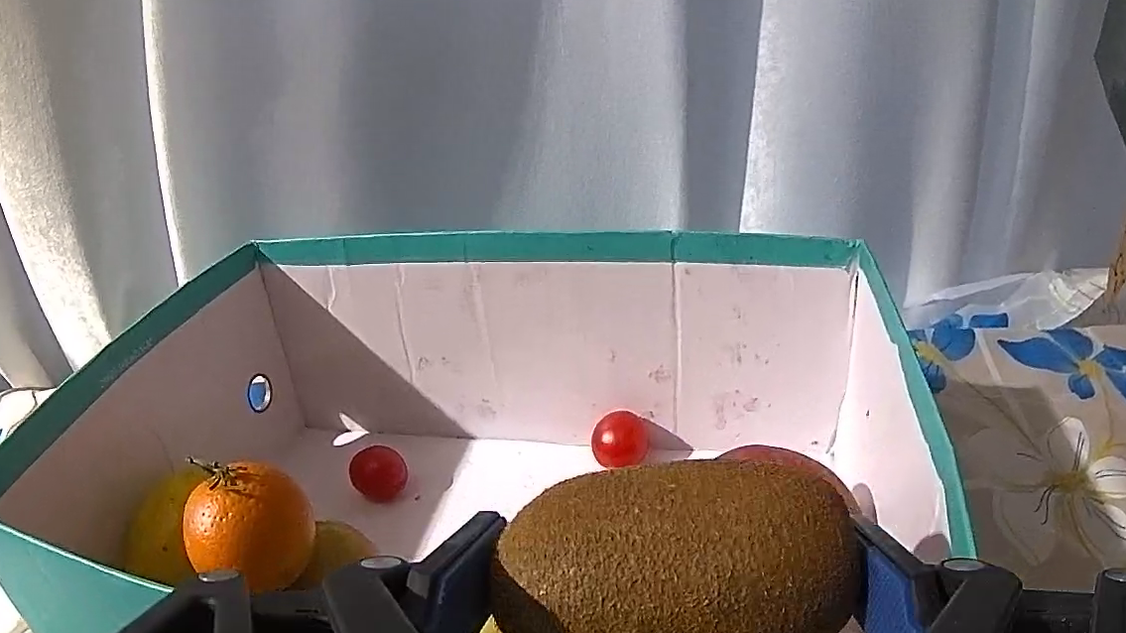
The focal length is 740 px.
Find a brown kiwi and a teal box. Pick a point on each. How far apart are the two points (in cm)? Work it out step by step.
Brown kiwi: pixel (700, 563), depth ≈ 11.2 cm
Teal box: pixel (474, 352), depth ≈ 33.4 cm
Offset across the image ≈ 10.0 cm
Depth offset = 33.4 − 11.2 = 22.2 cm
Straight-line distance = √(offset across the image² + depth offset²) = √(10.0² + 22.2²) = 24.3 cm
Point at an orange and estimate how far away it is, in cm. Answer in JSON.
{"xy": [249, 518], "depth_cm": 17.7}
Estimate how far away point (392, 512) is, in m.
0.31
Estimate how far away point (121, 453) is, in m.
0.23
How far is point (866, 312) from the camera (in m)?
0.28
